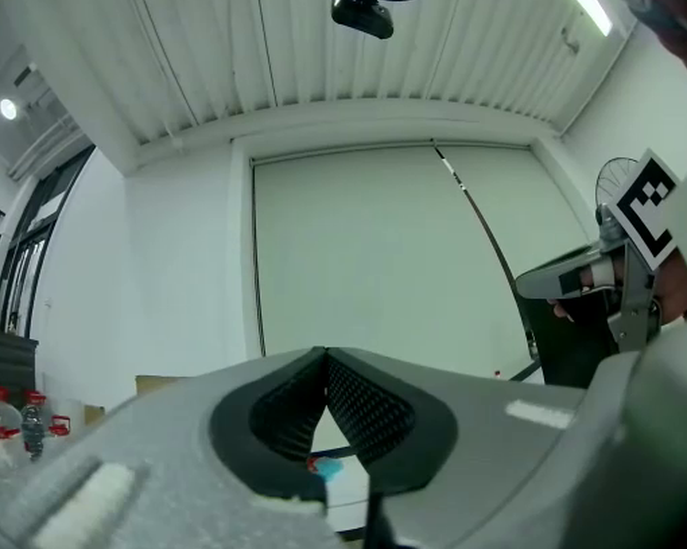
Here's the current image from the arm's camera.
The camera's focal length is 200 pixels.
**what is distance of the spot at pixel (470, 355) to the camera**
Depth: 1.15 m.

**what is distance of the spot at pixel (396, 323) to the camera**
Depth: 1.17 m.

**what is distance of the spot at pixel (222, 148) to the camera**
Depth: 1.27 m.

